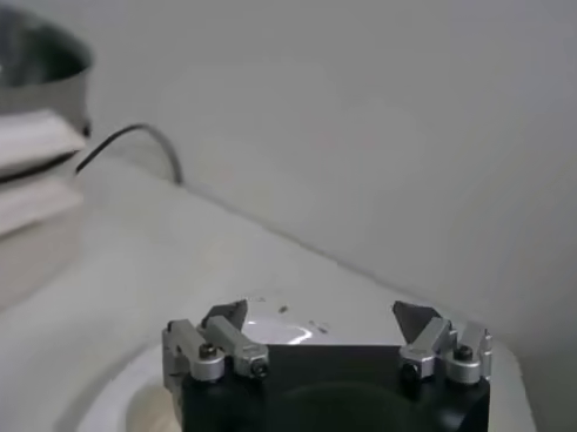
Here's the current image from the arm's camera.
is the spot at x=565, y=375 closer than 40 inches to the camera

Yes

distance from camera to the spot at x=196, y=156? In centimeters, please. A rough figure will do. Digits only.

61

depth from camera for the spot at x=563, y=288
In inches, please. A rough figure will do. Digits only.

20

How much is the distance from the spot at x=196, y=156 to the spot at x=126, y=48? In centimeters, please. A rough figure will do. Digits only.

18

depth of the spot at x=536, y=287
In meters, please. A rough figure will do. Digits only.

0.52

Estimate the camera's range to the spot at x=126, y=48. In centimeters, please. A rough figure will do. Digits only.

58

